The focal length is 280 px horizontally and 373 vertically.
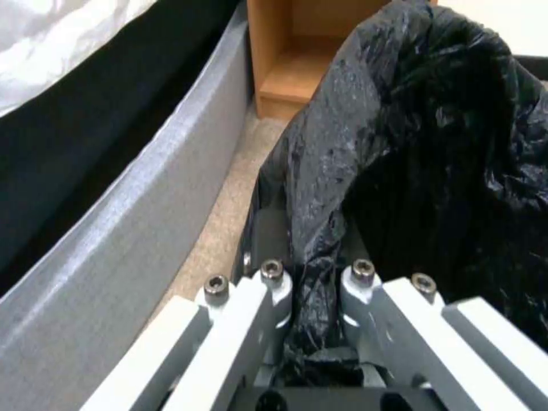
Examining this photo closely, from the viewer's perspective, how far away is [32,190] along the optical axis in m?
0.322

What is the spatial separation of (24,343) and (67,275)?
66 millimetres

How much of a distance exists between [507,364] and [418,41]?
101 mm

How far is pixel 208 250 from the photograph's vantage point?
56.3 cm

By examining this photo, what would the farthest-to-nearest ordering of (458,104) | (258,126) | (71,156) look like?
(258,126) > (71,156) > (458,104)

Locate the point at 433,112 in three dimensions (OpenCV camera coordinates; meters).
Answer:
(0.079, -0.034, 0.137)

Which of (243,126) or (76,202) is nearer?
(76,202)

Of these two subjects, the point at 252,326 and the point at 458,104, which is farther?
the point at 458,104

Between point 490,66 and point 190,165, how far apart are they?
1.519 feet

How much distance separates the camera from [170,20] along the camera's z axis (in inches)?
18.84

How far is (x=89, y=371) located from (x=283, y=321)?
0.439 meters

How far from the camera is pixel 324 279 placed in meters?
0.093

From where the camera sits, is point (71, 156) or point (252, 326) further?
point (71, 156)

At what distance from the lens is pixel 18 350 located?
0.310 m

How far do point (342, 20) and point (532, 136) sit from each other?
2.833 ft

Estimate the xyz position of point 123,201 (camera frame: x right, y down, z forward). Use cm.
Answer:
(-21.8, -0.4, 40.1)

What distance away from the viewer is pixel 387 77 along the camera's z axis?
0.121m

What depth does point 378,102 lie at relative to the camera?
0.383 ft

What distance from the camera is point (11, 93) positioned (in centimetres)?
27.1

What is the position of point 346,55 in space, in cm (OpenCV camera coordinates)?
(3.1, -4.9, 12.1)

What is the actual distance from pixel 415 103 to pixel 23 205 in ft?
1.321

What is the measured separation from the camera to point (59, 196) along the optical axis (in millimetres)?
350

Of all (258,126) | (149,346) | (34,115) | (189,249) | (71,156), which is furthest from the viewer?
(258,126)
